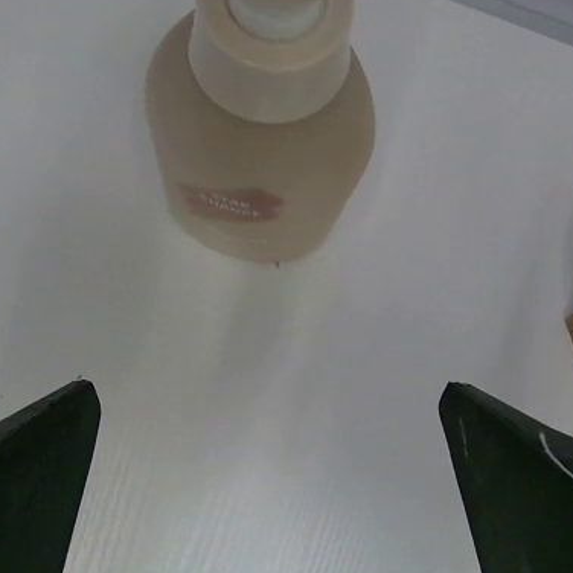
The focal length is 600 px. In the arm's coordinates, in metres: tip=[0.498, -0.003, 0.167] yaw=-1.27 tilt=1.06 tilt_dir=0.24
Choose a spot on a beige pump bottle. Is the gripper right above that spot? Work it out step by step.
Beige pump bottle: at (259, 122)
Going straight down, the gripper lands at: (243, 420)
Error right in the image ≈ -0.003 m
Error up in the image ≈ 0.082 m
Image right, in the arm's axes = (cos(yaw), sin(yaw)) = (cos(-1.27), sin(-1.27)) = (0.296, -0.955)
Image up, in the arm's axes = (-sin(yaw), cos(yaw)) = (0.955, 0.296)
Move = error right × image right + error up × image up = -0.003 × (0.296, -0.955) + 0.082 × (0.955, 0.296) = (0.077, 0.027) m
New position = tip + move = (0.498, -0.003) + (0.077, 0.027) = (0.575, 0.024) m
Length of the move = √(0.077² + 0.027²) = 0.082 m
Lined up (within 0.02 m)? 0.082 ≥ 0.02, so no
